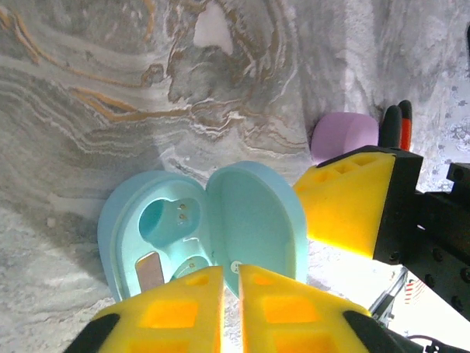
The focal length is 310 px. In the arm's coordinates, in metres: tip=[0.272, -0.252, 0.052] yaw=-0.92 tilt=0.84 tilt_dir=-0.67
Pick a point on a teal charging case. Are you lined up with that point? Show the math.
Teal charging case: at (246, 220)
Going straight down, the gripper lands at: (183, 255)
Error right in the image ≈ 0.016 m
Error up in the image ≈ 0.013 m
Image right, in the arm's axes = (cos(yaw), sin(yaw)) = (cos(-0.92), sin(-0.92)) = (0.606, -0.796)
Image up, in the arm's axes = (-sin(yaw), cos(yaw)) = (0.796, 0.606)
Move = error right × image right + error up × image up = 0.016 × (0.606, -0.796) + 0.013 × (0.796, 0.606) = (0.020, -0.005) m
New position = tip + move = (0.272, -0.252) + (0.020, -0.005) = (0.292, -0.257) m
Length of the move = √(0.020² + (-0.005)²) = 0.021 m
Lined up (within 0.02 m)? 0.021 ≥ 0.02, so no
